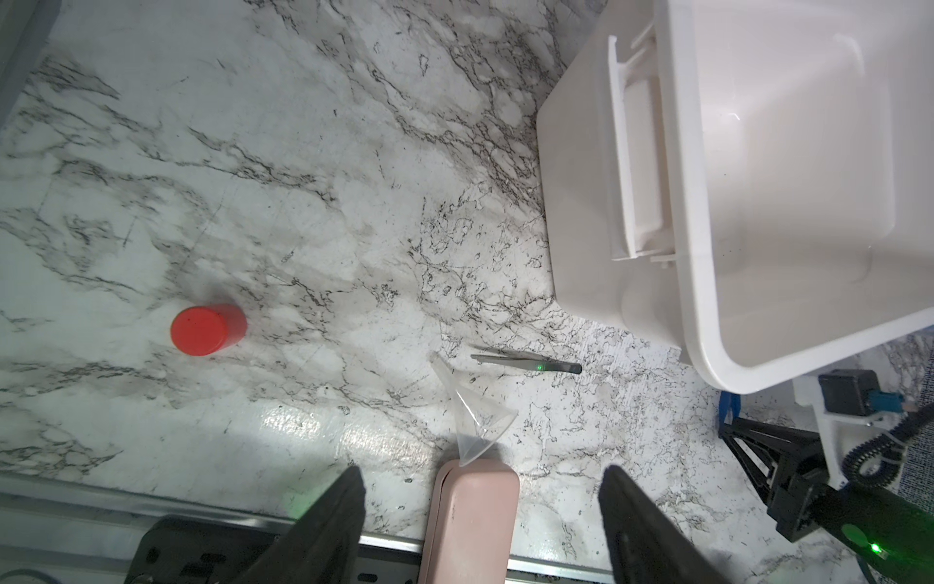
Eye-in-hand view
Query: Does dragging the lid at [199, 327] leftward take it away from the middle of the image?
Result: yes
Query: Reading the camera's view from left to right, is the gripper reached after the lid?
Result: yes
